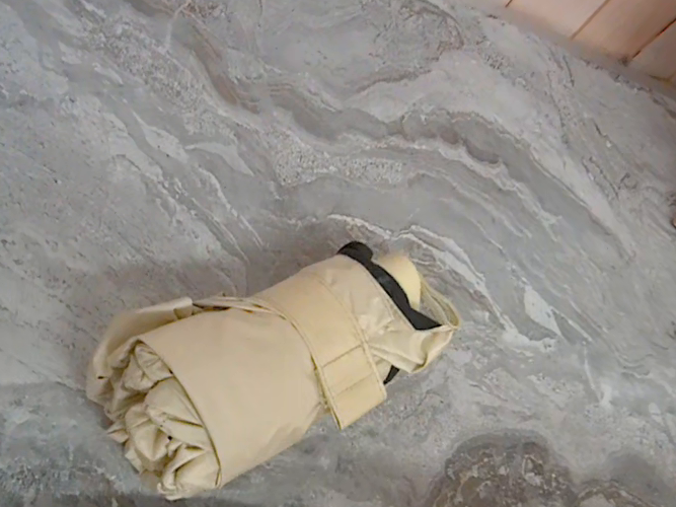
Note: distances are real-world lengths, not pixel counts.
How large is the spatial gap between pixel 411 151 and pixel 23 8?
0.734 feet

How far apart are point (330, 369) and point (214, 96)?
166mm

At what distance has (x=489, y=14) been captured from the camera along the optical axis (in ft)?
1.732

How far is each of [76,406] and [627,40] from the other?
52.6 cm

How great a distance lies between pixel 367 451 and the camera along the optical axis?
33.7 cm

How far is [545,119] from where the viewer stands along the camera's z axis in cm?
51.7

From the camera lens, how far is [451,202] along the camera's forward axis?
437mm

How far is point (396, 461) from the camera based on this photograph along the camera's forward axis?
13.52 inches

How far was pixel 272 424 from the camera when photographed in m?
0.262

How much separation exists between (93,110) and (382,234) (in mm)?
165

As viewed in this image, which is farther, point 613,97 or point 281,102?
point 613,97

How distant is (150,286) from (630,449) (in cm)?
31.6

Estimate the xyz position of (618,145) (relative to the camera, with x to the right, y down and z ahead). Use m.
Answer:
(0.207, -0.070, 0.551)

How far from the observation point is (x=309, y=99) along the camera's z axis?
1.348ft

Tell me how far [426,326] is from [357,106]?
0.163 metres

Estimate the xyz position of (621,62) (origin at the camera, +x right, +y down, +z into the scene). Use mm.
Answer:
(236, -143, 632)

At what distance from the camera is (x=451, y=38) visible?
498 millimetres

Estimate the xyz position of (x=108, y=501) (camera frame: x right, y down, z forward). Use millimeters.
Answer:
(-96, 97, 266)

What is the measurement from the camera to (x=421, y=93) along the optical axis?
1.515 ft
